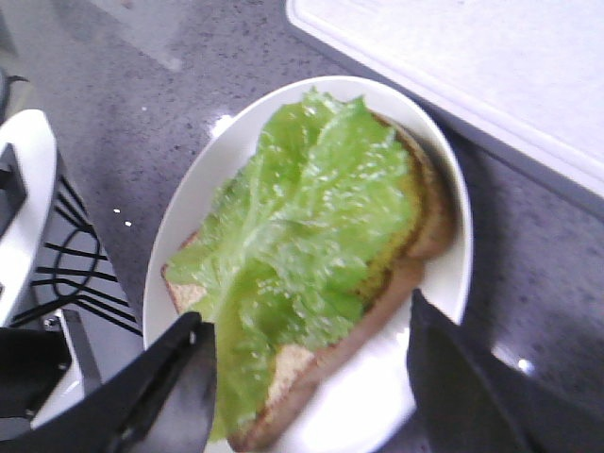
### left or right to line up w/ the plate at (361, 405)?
Right.

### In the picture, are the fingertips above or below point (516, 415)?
Above.

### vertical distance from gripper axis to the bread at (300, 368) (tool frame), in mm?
51 millimeters down.

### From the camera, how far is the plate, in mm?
About 180 millimeters.

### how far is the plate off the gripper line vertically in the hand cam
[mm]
60 millimeters down.

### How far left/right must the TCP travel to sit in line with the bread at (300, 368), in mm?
3 millimeters left.

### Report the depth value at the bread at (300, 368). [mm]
About 184 millimeters.

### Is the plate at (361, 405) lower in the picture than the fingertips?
Yes.

